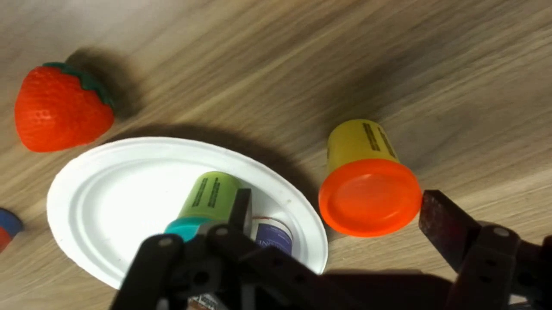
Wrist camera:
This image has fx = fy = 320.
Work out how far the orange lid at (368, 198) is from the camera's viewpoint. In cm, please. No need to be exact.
Approximately 16 centimeters.

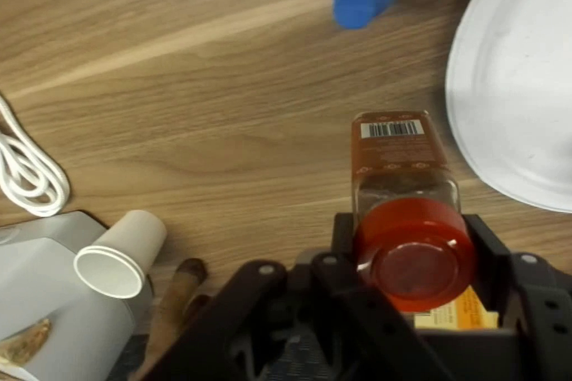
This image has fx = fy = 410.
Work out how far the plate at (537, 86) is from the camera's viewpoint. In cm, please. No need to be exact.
Approximately 27 centimeters.

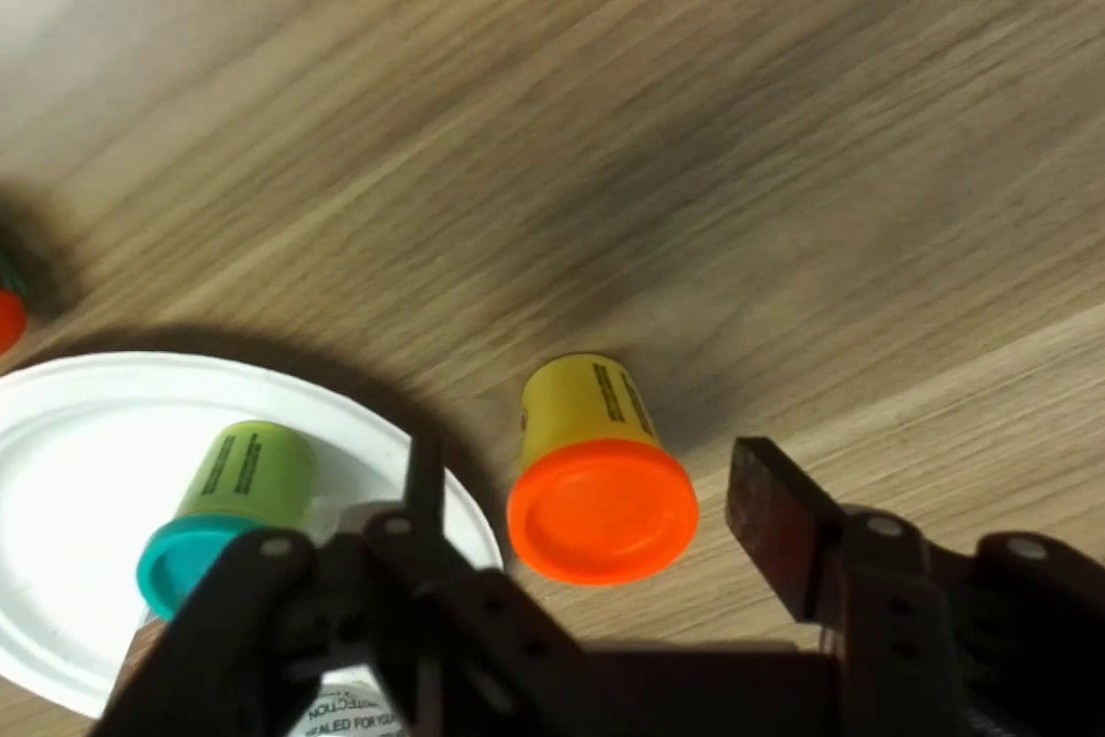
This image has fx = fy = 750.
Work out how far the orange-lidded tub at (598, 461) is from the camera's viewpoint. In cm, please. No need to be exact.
Approximately 19 centimeters.

